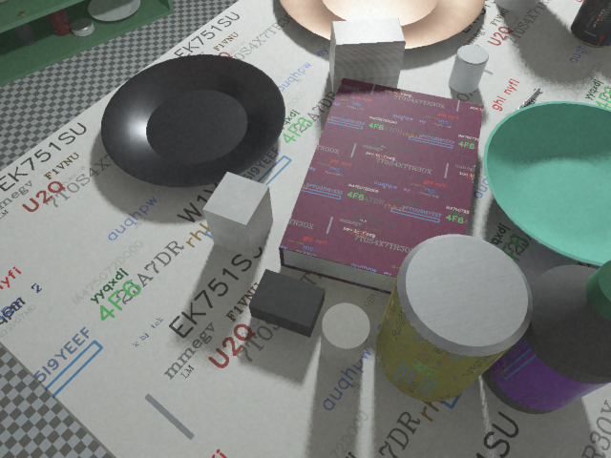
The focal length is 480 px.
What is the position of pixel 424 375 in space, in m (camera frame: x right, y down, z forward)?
(0.072, 0.089, 0.293)

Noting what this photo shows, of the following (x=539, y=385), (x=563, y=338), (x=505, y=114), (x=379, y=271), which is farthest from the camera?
(x=505, y=114)

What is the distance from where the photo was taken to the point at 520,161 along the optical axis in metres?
0.446

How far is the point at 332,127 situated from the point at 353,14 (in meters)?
0.210

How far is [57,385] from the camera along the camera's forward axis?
0.348 m

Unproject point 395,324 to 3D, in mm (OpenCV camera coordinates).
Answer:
(53, 56, 284)

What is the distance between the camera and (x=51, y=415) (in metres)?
1.211

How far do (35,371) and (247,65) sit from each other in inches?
13.41

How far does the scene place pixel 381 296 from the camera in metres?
0.383

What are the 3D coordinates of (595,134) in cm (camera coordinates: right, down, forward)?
(26.9, -8.8, 44.9)

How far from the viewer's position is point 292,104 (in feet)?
1.631

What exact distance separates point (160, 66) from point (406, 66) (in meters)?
0.261

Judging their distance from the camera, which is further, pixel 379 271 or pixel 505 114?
pixel 505 114

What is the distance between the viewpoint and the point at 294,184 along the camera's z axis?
44.2cm

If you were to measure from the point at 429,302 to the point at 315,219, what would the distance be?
0.145m

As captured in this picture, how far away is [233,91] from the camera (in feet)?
1.636

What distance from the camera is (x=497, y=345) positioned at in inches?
9.83

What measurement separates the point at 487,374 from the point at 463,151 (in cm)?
18.9

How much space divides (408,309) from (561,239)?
0.216 m

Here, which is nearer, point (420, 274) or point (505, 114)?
point (420, 274)

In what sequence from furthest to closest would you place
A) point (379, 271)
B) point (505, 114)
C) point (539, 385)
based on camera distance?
point (505, 114)
point (379, 271)
point (539, 385)

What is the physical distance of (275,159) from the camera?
458 mm

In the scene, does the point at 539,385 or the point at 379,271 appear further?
the point at 379,271
